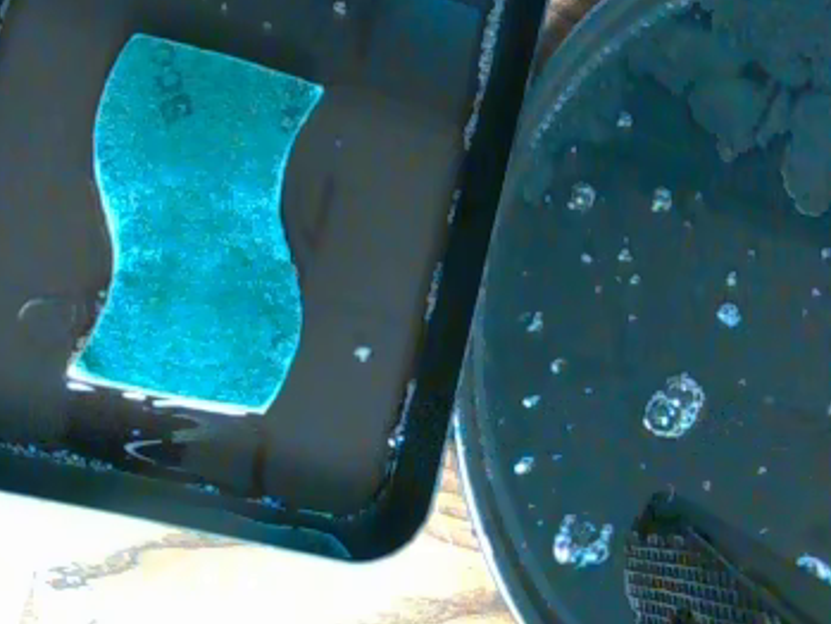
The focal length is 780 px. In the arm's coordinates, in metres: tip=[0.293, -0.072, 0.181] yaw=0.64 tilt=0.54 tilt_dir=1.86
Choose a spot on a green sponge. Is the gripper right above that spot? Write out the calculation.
Green sponge: at (201, 220)
Spot straight below the gripper: (195, 377)
Error right in the image ≈ 0.000 m
Error up in the image ≈ 0.056 m
Image right, in the arm's axes = (cos(yaw), sin(yaw)) = (cos(0.64), sin(0.64)) = (0.802, 0.597)
Image up, in the arm's axes = (-sin(yaw), cos(yaw)) = (-0.597, 0.802)
Move = error right · image right + error up · image up = 0.000 · (0.802, 0.597) + 0.056 · (-0.597, 0.802) = (-0.033, 0.045) m
Target = tip + move = (0.293, -0.072) + (-0.033, 0.045) = (0.260, -0.027) m
Length of the move = √((-0.033)² + 0.045²) = 0.056 m
Lined up (within 0.02 m)? 0.056 ≥ 0.02, so no
